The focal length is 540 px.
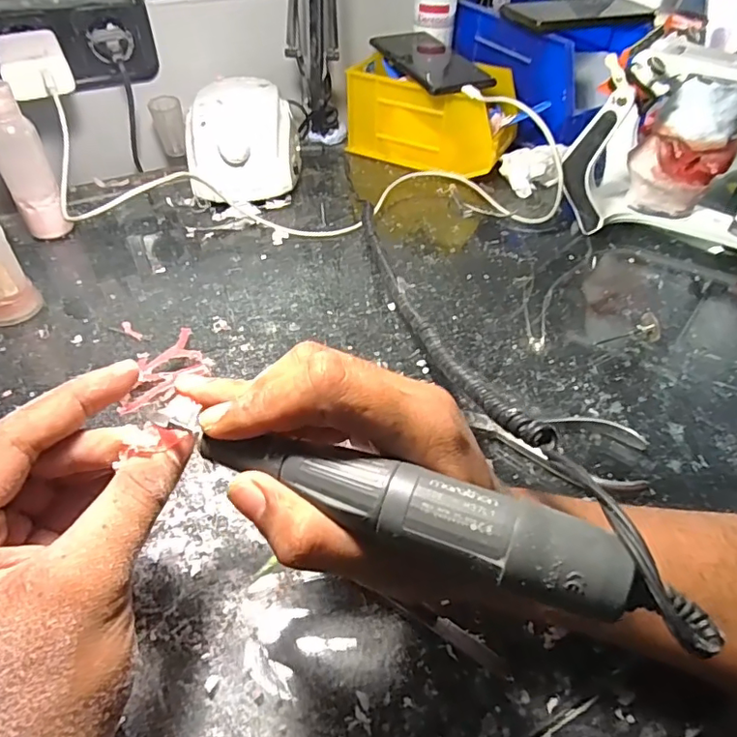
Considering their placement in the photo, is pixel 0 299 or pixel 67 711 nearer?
pixel 67 711

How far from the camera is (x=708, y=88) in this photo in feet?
1.391

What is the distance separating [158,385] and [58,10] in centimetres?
37.9

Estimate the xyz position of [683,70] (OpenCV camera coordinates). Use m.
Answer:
(0.253, -0.240, 0.436)

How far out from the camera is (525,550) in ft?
0.512

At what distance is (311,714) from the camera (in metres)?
0.240

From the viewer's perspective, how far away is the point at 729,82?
420mm

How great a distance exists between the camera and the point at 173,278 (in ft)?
1.493

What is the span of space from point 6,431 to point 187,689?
0.473ft

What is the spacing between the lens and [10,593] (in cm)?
16.4

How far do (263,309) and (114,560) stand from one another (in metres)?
0.279

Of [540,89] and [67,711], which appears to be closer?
[67,711]

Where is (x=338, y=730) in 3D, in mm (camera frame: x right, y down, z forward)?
(-13, 156, 235)

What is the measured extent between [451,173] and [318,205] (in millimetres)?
145

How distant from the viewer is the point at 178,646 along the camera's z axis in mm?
256

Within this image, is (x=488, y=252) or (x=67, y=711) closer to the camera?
(x=67, y=711)

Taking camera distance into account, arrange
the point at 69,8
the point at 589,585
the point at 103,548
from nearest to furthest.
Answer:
the point at 589,585, the point at 103,548, the point at 69,8

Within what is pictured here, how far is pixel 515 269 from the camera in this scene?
47.8cm

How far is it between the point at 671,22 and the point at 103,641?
0.922 m

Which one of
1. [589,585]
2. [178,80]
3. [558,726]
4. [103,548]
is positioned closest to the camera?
[589,585]

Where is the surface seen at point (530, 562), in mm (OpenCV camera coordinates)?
(46, 55, 156)

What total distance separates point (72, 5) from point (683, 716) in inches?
26.69

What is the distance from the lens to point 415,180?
1.911ft
